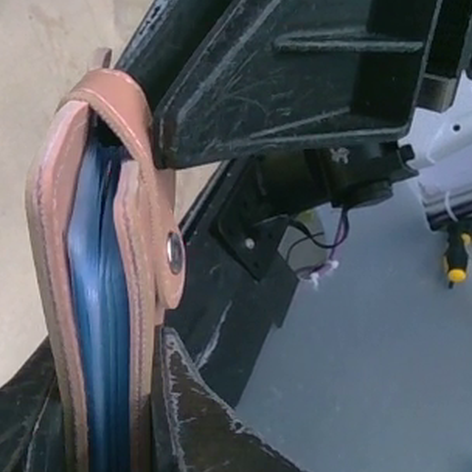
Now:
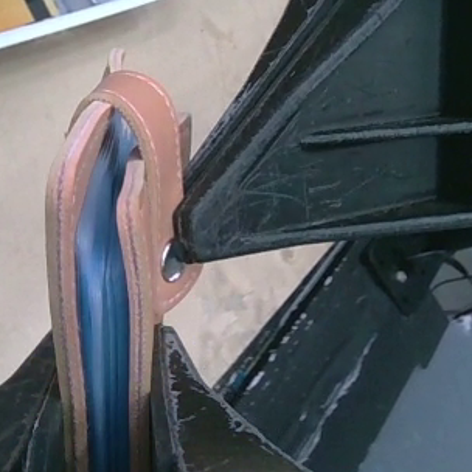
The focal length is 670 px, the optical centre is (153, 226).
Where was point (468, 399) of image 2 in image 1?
[321, 350]
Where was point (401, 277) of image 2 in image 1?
[249, 243]
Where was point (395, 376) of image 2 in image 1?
[252, 339]
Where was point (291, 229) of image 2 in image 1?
moved
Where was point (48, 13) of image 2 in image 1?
out of view
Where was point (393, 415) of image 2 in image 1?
[254, 375]
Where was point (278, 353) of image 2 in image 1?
hidden
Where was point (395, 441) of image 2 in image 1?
[257, 400]
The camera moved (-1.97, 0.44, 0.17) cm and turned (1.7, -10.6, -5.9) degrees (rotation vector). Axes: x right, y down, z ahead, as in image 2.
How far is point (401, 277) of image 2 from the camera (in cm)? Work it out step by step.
In image 1: (249, 243)
Lens distortion: small
Corrected for the turn = (249, 243) rotated by (-1.7, 10.6, 5.9) degrees = (377, 281)
Parallax in x = 377 - 401 = -24 px
Pixels from centre = 377 - 153 = 224 px
Depth = (focal length · move right - pixels from centre · move ahead) / parallax = (670 · (-1.97) - 224 · 0.17) / (-24) = (-1319.9 - 38.08) / (-24) = -1357.98 / (-24) = 56.6 cm
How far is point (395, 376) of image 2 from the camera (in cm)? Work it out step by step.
In image 1: (252, 339)
Lens distortion: small
Corrected for the turn = (252, 339) rotated by (-1.7, 10.6, 5.9) degrees = (370, 382)
Parallax in x = 370 - 395 = -25 px
Pixels from centre = 370 - 153 = 217 px
Depth = (focal length · move right - pixels from centre · move ahead) / parallax = (670 · (-1.97) - 217 · 0.17) / (-25) = (-1319.9 - 36.89) / (-25) = -1356.79 / (-25) = 54.3 cm
